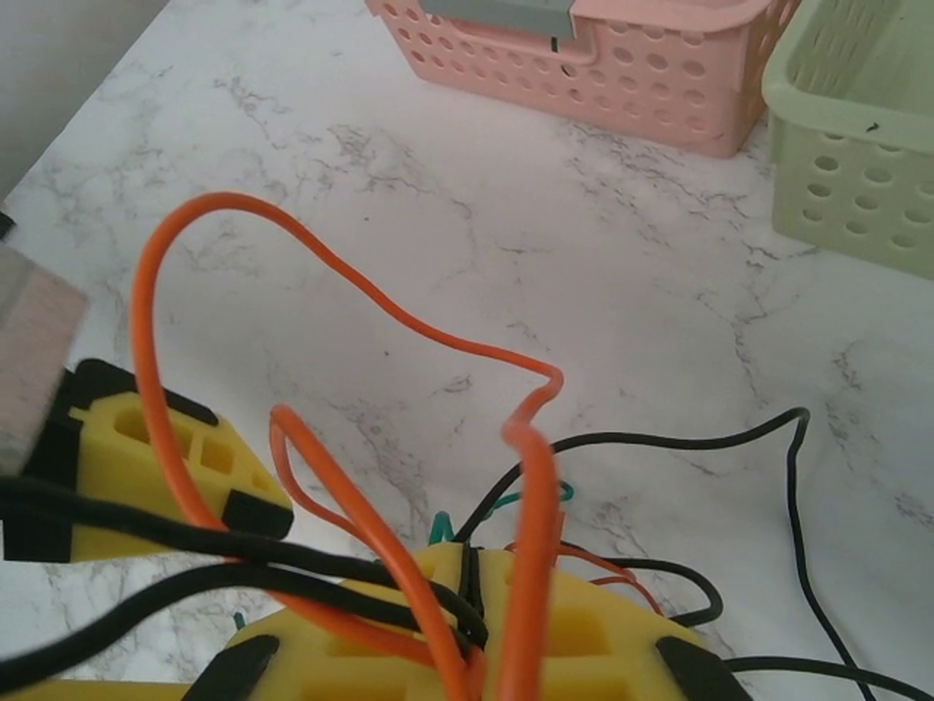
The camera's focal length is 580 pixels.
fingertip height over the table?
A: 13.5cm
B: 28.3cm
A
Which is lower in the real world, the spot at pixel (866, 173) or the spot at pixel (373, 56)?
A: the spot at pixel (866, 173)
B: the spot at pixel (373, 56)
B
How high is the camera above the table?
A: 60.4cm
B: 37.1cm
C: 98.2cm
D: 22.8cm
D
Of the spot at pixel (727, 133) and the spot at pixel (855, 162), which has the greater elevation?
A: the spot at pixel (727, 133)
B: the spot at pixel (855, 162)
B
